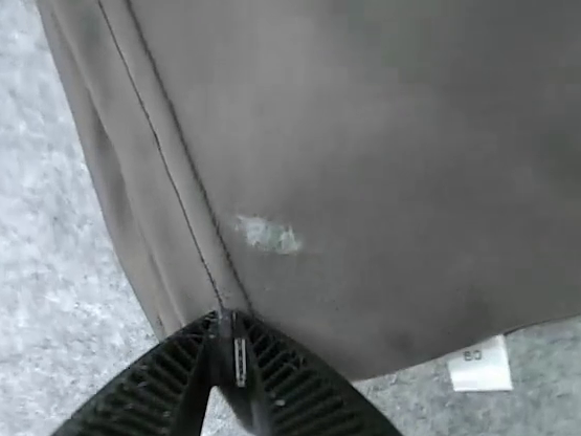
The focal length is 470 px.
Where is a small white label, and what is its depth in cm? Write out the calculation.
Location: (477, 362)
Edge pixels: (448, 372), (508, 362)
Size in the image = √((508 - 448)² + (372 - 362)²) = 61 px
Actual size ≈ 1.8 cm
Depth = focal length × actual size / size in the image = 470 × 1.8 / 61 = 13.9 cm
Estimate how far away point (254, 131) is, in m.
0.124
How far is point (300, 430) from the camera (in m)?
0.086
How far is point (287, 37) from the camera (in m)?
0.122
